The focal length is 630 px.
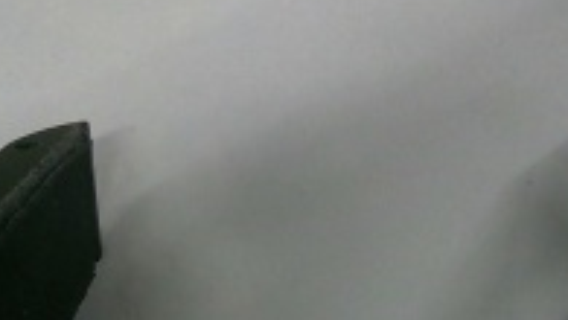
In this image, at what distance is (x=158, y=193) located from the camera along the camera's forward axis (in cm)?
10.7

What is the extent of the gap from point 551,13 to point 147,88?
3.20 inches

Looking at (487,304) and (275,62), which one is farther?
(275,62)

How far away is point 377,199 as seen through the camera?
0.118 metres

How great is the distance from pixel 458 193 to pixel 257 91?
0.045m

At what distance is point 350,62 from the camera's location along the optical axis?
12.9cm

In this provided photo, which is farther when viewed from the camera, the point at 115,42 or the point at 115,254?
the point at 115,42

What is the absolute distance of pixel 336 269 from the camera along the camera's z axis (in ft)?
0.371

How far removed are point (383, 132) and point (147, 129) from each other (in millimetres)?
44

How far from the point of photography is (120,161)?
0.347ft

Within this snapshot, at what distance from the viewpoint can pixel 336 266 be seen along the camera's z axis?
11.3 cm

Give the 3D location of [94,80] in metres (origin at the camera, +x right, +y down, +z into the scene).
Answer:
(-0.038, -0.016, 0.126)

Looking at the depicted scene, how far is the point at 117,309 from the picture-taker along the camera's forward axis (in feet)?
0.312

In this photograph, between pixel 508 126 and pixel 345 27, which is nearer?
pixel 508 126

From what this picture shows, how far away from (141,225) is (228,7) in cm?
5.5

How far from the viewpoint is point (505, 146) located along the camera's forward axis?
0.105m

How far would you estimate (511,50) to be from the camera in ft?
0.379

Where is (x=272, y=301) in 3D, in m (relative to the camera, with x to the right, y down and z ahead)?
(-0.002, 0.024, 0.111)

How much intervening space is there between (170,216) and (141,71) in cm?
3.7

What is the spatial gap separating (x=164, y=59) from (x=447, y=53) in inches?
2.28

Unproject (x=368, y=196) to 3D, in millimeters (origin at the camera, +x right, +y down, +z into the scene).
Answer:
(16, 7, 118)
